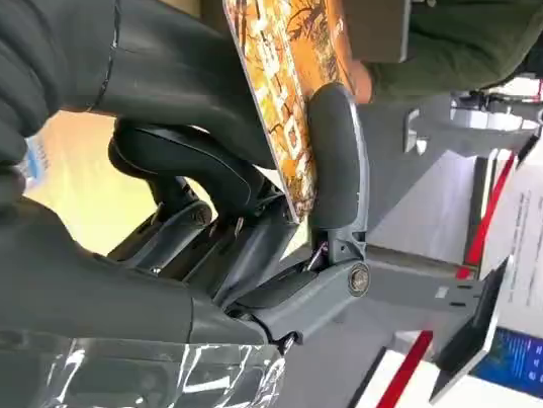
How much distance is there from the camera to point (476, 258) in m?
2.002

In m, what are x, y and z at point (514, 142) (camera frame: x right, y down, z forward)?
(1.765, -0.450, 2.967)

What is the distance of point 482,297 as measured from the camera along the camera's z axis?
1.328 meters

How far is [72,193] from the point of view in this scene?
37.5 centimetres

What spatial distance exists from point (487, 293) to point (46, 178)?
4.364 ft

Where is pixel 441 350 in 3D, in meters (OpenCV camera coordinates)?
(0.561, 0.485, 1.387)

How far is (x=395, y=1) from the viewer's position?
0.921 ft

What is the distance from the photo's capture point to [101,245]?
1.345 ft

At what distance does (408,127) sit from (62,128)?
3.385 meters

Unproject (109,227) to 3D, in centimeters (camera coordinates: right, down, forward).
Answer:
(-14.4, 2.1, 41.7)

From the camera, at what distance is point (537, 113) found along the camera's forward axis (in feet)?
6.097

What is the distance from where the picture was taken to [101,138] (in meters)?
0.398

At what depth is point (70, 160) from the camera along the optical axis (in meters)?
0.372

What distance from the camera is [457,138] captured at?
3.277 meters
